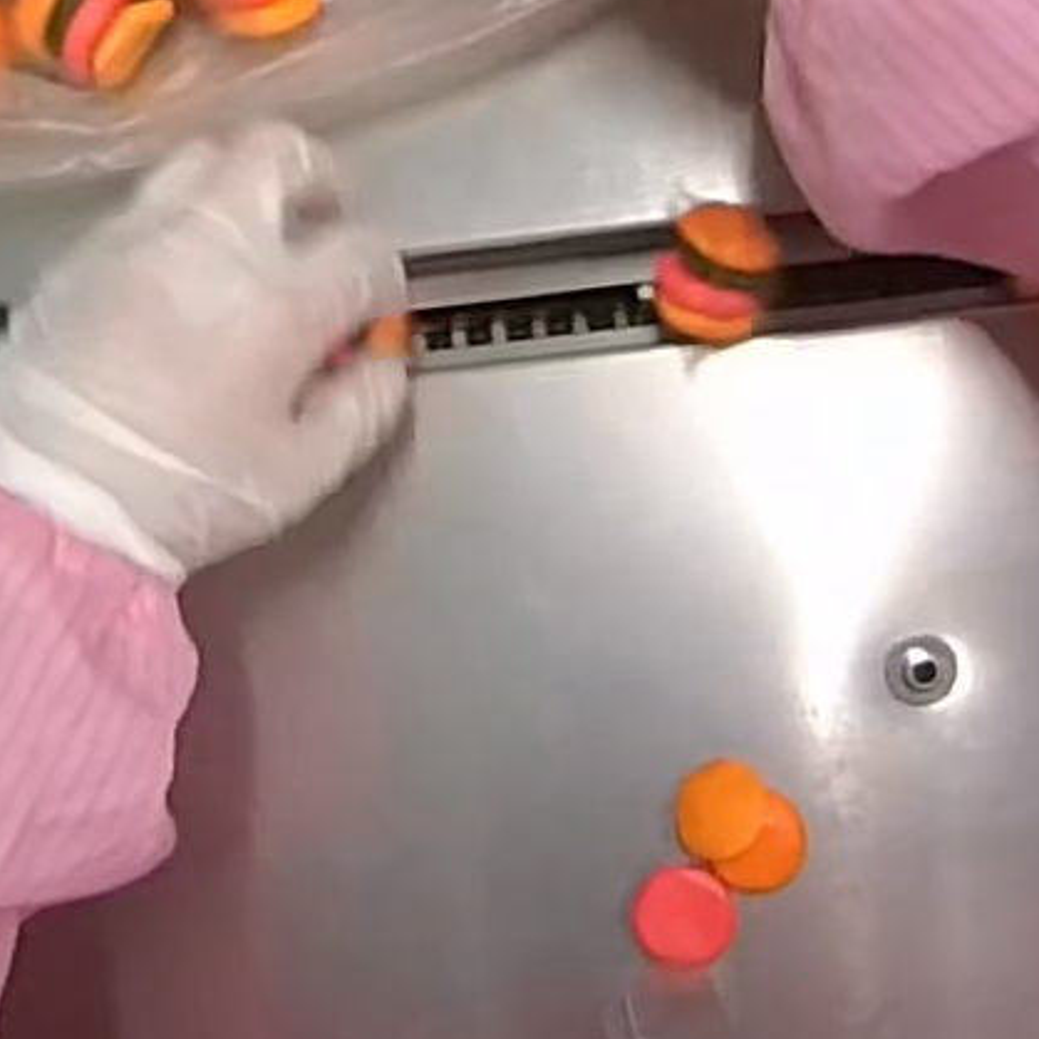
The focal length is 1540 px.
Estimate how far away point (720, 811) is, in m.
0.43
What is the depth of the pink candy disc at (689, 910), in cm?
43.8
